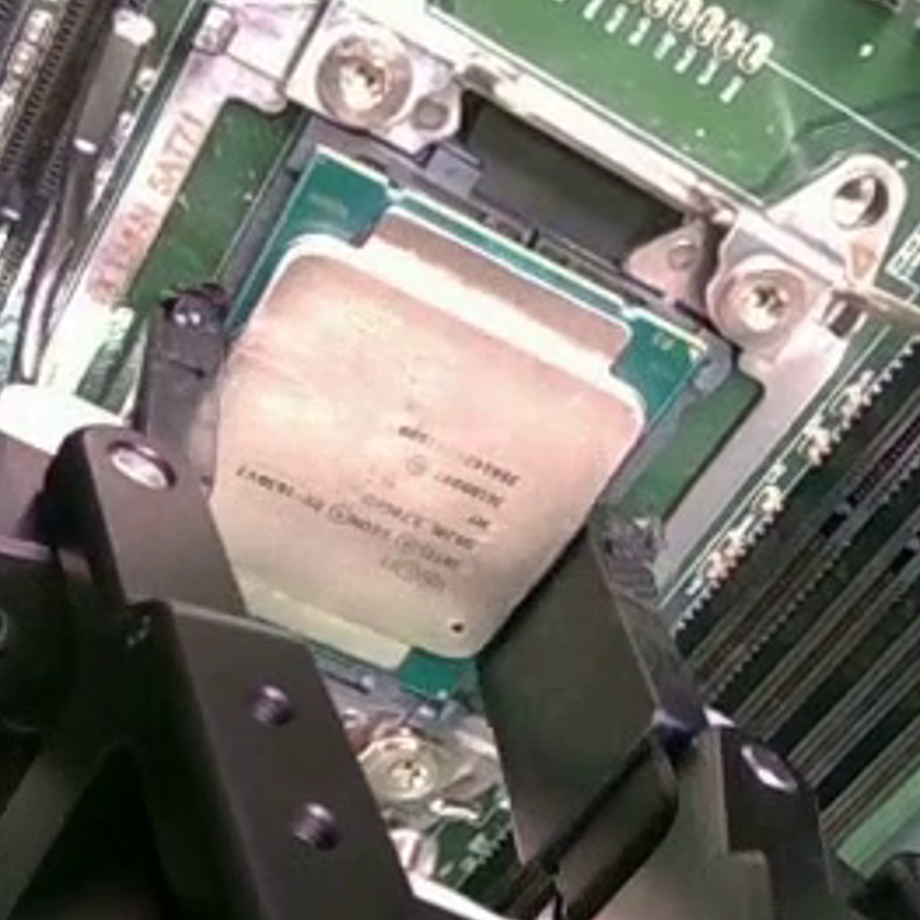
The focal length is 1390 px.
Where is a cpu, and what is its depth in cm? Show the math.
Location: (411, 439)
Opposite edges: (233, 344), (580, 527)
Size in pixels = √((580 - 233)² + (527 - 344)²) = 392 px
True size ≈ 4.2 cm
Distance from the camera = focal length × true size / size in pixels = 1390 × 4.2 / 392 = 14.9 cm
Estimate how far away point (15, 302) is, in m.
0.144
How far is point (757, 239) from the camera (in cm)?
13.7
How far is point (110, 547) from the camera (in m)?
0.102
